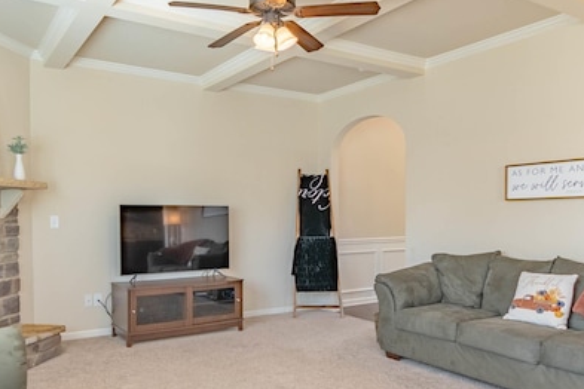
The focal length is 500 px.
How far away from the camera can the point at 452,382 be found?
3508 millimetres

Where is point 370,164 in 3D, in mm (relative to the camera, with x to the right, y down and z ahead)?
(1030, -390, 6886)

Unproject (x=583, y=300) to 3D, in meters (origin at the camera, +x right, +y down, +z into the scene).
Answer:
(1.83, 0.69, 3.33)

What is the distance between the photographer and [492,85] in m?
4.60

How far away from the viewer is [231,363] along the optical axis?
3.84m

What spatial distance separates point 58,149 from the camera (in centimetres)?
442

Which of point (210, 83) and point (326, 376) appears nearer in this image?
point (326, 376)

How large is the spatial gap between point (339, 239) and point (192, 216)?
2194 mm

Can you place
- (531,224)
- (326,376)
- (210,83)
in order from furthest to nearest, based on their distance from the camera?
(210,83)
(531,224)
(326,376)

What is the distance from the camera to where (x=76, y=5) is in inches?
125

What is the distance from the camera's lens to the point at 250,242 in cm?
565

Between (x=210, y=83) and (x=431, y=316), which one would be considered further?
(x=210, y=83)

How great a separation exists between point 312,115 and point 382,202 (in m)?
1.62

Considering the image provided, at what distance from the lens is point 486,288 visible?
4.04 meters

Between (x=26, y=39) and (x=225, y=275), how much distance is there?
9.68 ft

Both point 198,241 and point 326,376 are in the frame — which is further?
point 198,241

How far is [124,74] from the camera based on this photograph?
4.81 m

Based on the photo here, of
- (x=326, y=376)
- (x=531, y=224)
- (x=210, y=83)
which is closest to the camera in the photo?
(x=326, y=376)

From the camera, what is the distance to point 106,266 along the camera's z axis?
4643 mm

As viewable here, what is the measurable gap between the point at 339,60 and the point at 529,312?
8.24 ft

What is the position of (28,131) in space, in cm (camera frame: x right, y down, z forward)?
(-234, -56, 425)

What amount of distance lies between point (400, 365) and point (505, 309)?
883 mm

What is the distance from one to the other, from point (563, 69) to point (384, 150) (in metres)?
3.05
